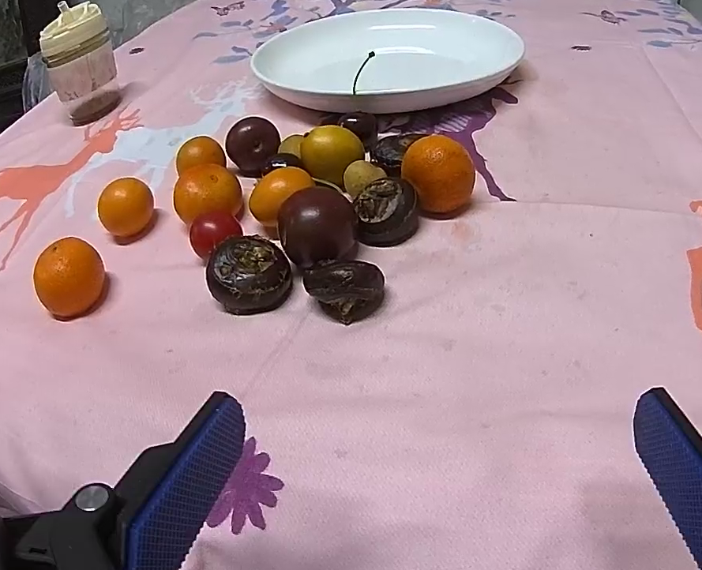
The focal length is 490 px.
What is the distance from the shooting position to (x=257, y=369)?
200 millimetres

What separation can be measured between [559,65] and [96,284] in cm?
45.2

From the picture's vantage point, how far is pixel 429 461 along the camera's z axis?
0.514ft

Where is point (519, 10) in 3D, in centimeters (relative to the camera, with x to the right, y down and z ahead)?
(22.8, -39.4, 58.5)

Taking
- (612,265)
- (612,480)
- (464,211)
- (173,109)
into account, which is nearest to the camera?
(612,480)

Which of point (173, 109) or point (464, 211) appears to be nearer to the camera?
point (464, 211)

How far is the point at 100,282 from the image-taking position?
0.253 m

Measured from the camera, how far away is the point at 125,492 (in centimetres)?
7.6

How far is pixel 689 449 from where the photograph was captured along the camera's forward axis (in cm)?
7.2

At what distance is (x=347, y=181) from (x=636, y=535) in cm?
23.3

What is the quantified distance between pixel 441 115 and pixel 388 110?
4.4cm

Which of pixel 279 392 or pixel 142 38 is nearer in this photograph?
pixel 279 392

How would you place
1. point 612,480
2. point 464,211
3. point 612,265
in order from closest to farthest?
point 612,480 < point 612,265 < point 464,211

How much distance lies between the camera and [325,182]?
0.945 ft

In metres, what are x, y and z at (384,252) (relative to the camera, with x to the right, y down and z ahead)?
(0.018, -0.017, 0.256)

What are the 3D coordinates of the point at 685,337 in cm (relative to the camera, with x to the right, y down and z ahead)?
(14.9, 2.6, 18.1)

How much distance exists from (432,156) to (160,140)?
0.871 ft

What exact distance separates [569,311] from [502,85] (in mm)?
272

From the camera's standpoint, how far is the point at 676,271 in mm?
209

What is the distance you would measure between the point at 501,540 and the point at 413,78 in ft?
1.283

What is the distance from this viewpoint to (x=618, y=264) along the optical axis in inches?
8.62

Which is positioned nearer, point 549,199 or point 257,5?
point 549,199

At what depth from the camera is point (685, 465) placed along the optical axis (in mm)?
73
